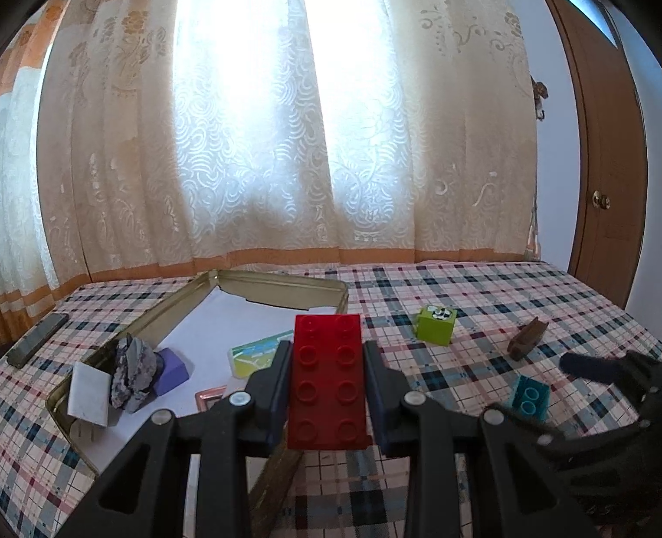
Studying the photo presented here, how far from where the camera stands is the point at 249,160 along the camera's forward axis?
43.6cm

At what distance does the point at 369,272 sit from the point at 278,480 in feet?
1.246

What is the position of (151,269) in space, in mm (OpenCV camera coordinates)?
(-371, -3, 459)

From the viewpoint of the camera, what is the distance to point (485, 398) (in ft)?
0.615

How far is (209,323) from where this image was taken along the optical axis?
293mm

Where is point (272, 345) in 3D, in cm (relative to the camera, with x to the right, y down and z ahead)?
(-5.2, 6.7, 22.3)

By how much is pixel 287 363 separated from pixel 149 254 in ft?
1.649

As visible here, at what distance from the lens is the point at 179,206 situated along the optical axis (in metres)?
0.415

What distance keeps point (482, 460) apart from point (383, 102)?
465 millimetres

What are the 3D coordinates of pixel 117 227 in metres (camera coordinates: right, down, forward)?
(-0.442, -0.092, 0.414)

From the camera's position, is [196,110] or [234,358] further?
[196,110]

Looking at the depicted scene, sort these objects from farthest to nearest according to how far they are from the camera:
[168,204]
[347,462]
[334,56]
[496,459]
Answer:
[168,204] > [334,56] > [347,462] > [496,459]

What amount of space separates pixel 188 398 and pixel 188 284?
0.157m

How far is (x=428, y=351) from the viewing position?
25.9 centimetres

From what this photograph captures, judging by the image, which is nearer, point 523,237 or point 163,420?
point 163,420

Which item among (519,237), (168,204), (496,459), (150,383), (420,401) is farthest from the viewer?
(519,237)

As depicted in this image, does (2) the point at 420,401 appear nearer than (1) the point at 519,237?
Yes

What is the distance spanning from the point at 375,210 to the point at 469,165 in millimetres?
209

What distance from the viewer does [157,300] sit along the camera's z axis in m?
0.376

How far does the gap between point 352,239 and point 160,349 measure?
364mm

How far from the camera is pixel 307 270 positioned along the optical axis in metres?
0.479

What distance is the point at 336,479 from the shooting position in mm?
132

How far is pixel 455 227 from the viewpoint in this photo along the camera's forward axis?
1.589 feet
